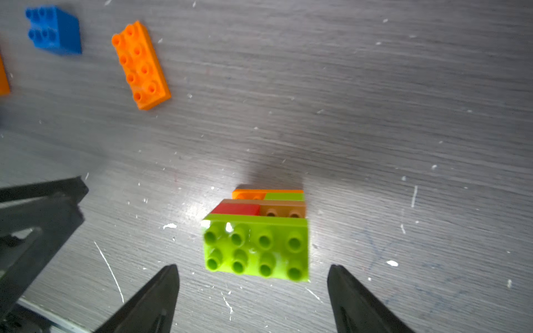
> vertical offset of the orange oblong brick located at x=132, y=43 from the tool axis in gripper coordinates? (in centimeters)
up: 10.6
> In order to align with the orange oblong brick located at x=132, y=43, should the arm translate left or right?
left
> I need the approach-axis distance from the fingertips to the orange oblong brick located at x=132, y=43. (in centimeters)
13.1
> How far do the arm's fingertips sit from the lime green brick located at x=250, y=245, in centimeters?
1.4
